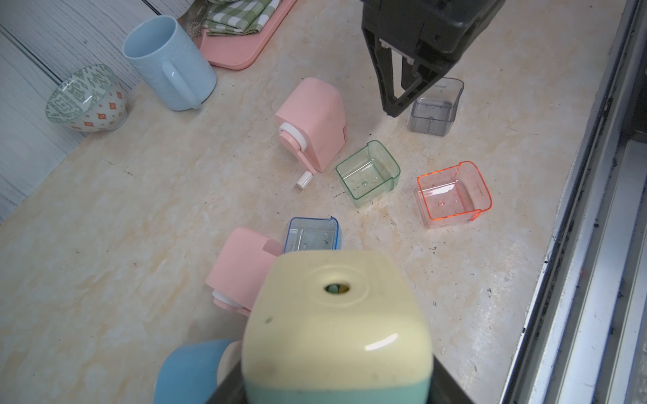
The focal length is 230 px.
Would the spot at pixel [471, 366] be more than 400 mm from the camera in this shot? Return a boolean. Answer: false
What's the length of the vector from the spot at pixel [507, 368] to the spot at pixel [496, 289]? Tell me briefly. Answer: About 62 mm.
Please report the distance between the lens and the spot at pixel [569, 360]. Tell me briefly. Answer: 189 mm from the camera.
